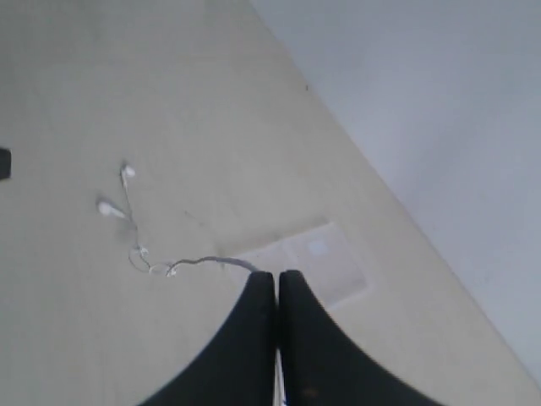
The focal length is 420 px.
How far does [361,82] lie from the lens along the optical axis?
737mm

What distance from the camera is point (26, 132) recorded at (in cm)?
61.9

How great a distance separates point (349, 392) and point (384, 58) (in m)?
0.682

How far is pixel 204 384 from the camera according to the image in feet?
0.220

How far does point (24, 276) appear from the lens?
484 millimetres

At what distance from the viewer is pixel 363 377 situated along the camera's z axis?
6.8cm

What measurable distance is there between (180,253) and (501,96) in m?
0.449

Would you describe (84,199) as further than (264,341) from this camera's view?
Yes

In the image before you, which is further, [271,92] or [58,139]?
[271,92]

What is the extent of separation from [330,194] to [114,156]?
34.5 centimetres

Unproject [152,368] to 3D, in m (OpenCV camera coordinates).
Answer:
(-0.126, 0.196, 0.454)

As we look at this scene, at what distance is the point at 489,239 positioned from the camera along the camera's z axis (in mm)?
574

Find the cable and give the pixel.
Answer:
(195, 260)

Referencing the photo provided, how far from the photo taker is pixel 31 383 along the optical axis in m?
0.417

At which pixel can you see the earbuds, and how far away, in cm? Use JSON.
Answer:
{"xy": [126, 172], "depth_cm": 61.5}

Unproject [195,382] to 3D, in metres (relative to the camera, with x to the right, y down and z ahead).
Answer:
(-0.012, 0.032, 0.068)

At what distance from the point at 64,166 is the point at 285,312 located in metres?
0.583

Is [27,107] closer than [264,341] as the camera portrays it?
No

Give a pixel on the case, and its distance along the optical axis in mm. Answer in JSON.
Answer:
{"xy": [329, 262], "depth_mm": 599}

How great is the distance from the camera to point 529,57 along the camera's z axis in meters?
0.475
